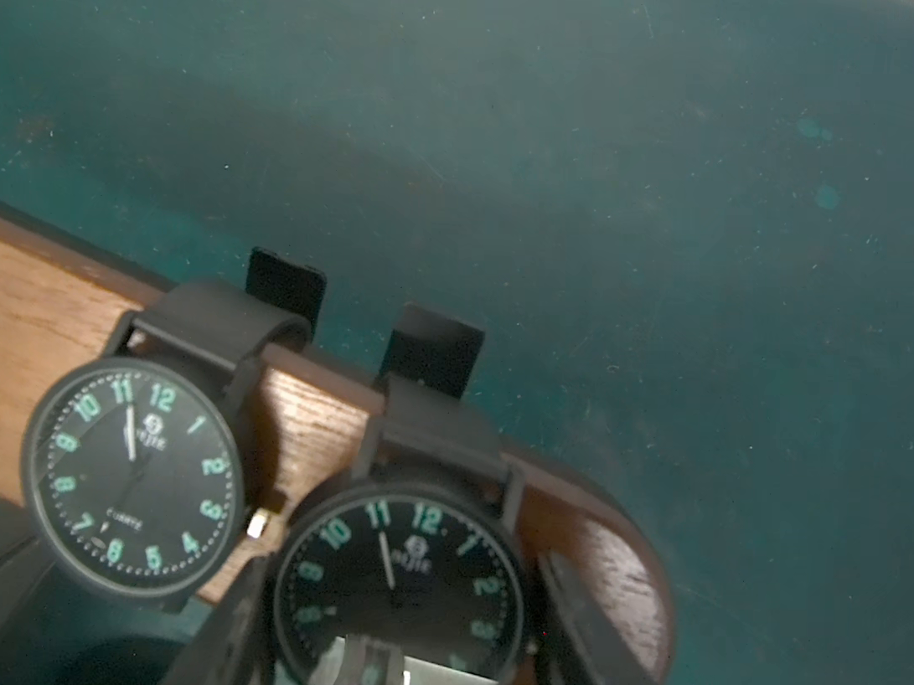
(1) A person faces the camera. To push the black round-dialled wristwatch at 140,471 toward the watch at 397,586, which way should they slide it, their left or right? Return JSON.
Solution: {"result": "left"}
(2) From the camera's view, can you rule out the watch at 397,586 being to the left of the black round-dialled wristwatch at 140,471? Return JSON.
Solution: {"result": "yes"}
